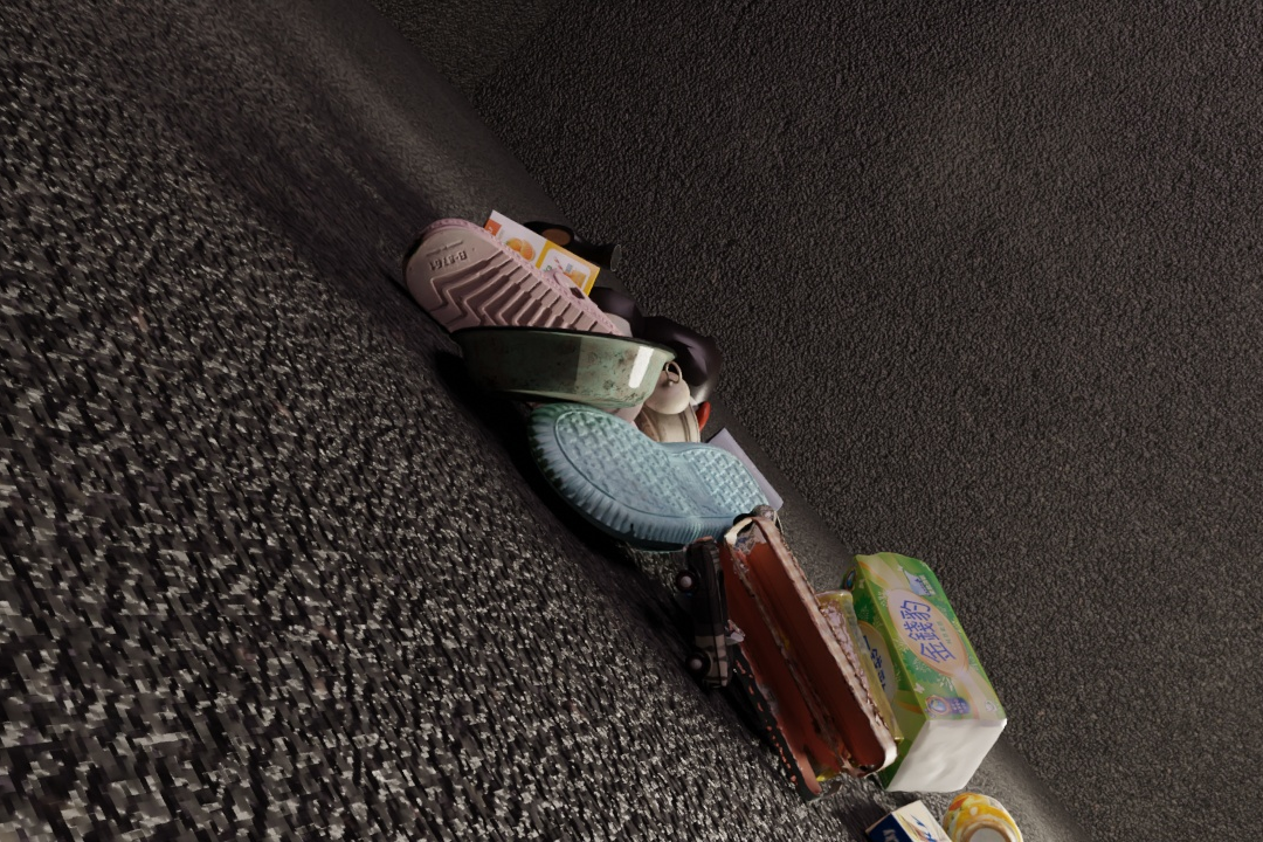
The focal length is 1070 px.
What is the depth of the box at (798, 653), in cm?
70.5
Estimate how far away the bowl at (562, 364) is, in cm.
74.3
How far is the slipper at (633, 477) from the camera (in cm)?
79.3
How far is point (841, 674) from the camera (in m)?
0.705
